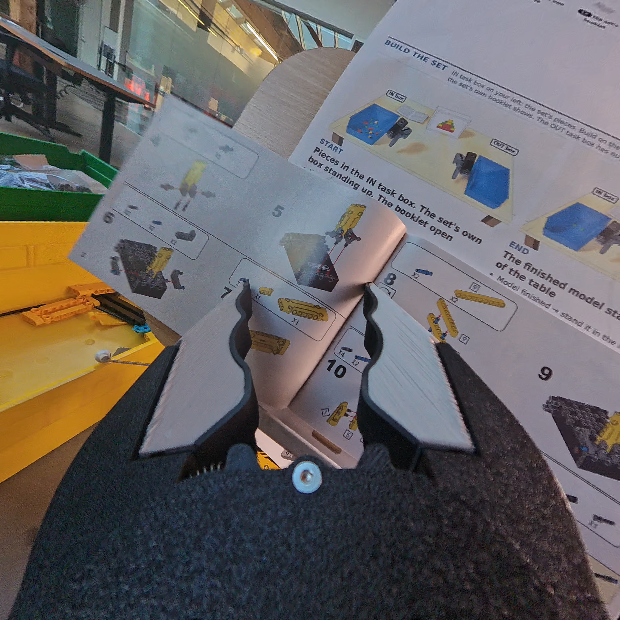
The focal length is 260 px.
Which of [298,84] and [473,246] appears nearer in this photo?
[473,246]

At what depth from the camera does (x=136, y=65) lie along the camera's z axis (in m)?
4.458

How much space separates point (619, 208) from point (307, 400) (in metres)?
0.204

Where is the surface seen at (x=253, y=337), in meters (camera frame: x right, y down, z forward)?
(-0.033, 0.016, 0.149)

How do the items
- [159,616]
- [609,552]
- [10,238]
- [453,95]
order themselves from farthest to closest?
1. [10,238]
2. [453,95]
3. [609,552]
4. [159,616]

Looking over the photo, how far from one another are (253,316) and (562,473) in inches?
7.11

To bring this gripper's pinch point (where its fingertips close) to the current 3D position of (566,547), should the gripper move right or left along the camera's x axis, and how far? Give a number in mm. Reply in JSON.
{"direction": "right", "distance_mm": 46}

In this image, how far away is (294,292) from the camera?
0.485 ft

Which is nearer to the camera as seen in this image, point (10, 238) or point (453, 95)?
point (453, 95)

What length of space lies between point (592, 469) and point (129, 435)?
20.5cm

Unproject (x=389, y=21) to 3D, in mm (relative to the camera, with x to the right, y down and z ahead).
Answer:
(53, -192, 173)

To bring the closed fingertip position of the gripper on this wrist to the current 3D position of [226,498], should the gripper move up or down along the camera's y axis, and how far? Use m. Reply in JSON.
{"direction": "down", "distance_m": 0.050}

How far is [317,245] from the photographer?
14.8 centimetres

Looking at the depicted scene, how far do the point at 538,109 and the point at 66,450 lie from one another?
0.428 m

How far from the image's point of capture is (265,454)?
28.9 cm

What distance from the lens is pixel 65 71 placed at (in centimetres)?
220.4

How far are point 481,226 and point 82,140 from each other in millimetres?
4497

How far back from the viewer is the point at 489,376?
14.2cm

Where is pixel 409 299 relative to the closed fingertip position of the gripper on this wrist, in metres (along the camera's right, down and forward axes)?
(0.057, 0.008, -0.003)

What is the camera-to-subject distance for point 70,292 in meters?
0.350

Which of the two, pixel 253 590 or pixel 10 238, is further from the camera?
pixel 10 238

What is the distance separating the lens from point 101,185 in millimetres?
502

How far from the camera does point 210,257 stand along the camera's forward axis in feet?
0.514

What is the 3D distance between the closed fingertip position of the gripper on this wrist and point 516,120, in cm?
15.8

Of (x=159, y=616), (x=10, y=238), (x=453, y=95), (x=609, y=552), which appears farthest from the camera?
(x=10, y=238)

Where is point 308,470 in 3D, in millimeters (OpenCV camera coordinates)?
(0, 33, 53)

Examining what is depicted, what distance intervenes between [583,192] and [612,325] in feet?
0.247
